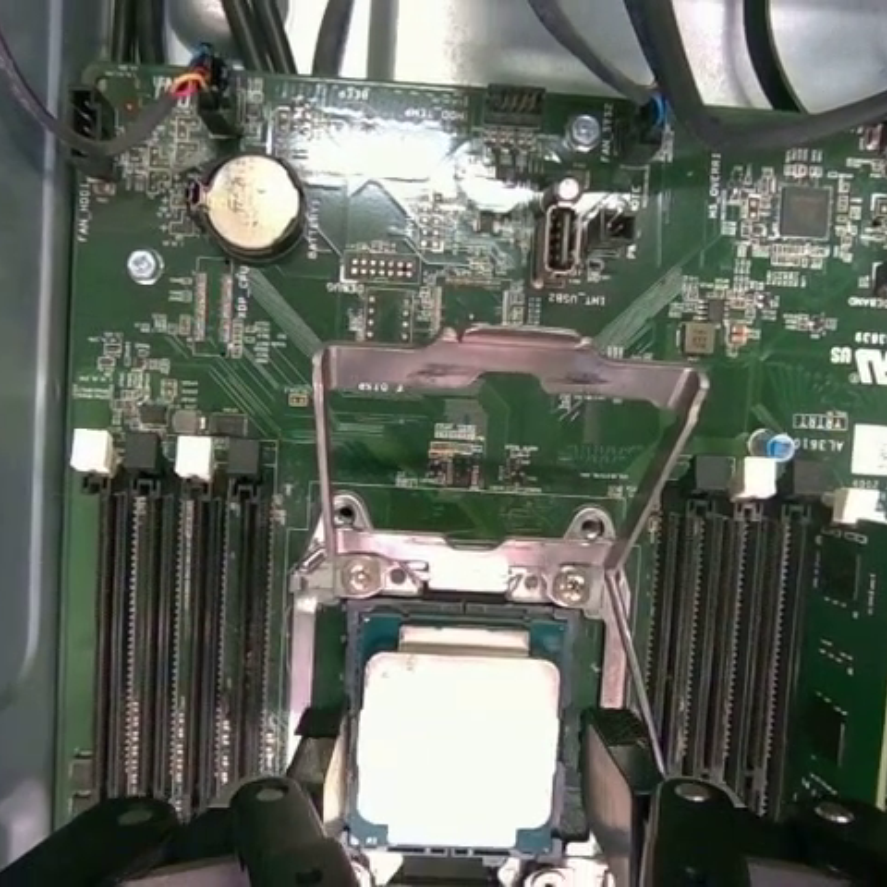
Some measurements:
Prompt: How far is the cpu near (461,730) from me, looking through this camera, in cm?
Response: The cpu near (461,730) sits about 16.1 cm away.

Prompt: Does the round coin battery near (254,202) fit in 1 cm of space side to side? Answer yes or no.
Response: no

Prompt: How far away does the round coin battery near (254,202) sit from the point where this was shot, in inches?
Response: Roughly 6.1 in from the viewpoint.

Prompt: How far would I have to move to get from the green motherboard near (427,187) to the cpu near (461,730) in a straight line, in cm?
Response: Estimated: 12.1 cm.

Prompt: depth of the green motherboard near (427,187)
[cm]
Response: Somewhere near 16.2 cm.

